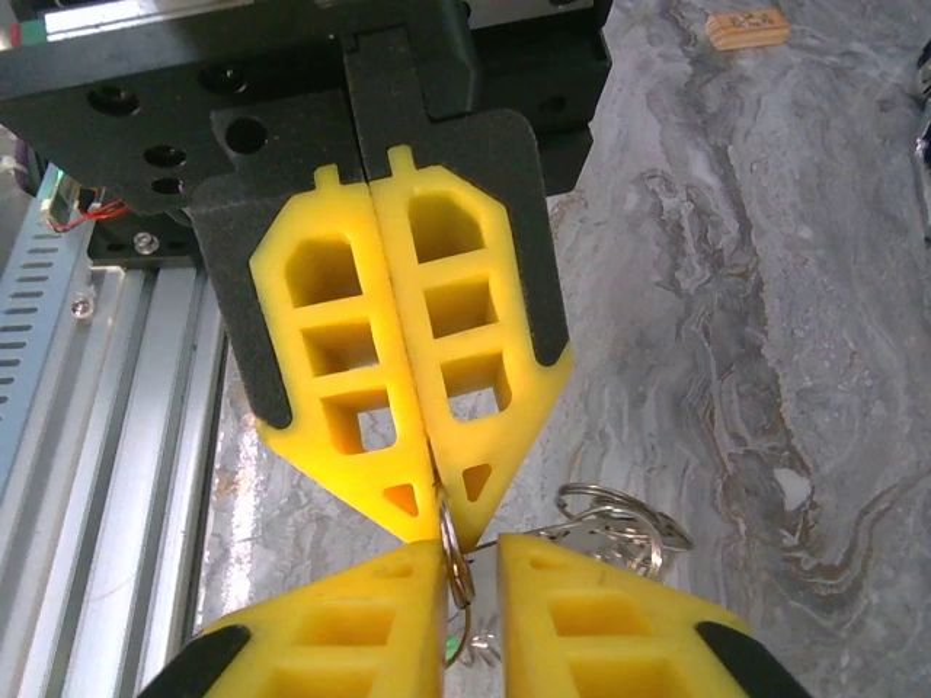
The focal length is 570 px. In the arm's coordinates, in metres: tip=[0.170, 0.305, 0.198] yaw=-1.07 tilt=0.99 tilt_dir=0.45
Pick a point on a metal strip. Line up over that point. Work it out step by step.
Metal strip: pixel (108, 639)
Spot straight below the gripper: (444, 643)
Offset right in the picture: about -0.146 m
Offset up in the picture: about 0.002 m
Picture right, in the arm's axes = (cos(yaw), sin(yaw)) = (cos(-1.07), sin(-1.07)) = (0.480, -0.877)
Picture up, in the arm's axes = (-sin(yaw), cos(yaw)) = (0.877, 0.480)
Move = offset right * picture right + offset up * picture up = -0.146 * (0.480, -0.877) + 0.002 * (0.877, 0.480) = (-0.068, 0.129) m
New position = tip + move = (0.170, 0.305) + (-0.068, 0.129) = (0.102, 0.434) m
Length of the move = sqrt((-0.068)^2 + 0.129^2) = 0.146 m
Lined up already (within 0.02 m)? 0.146 >= 0.02, so no
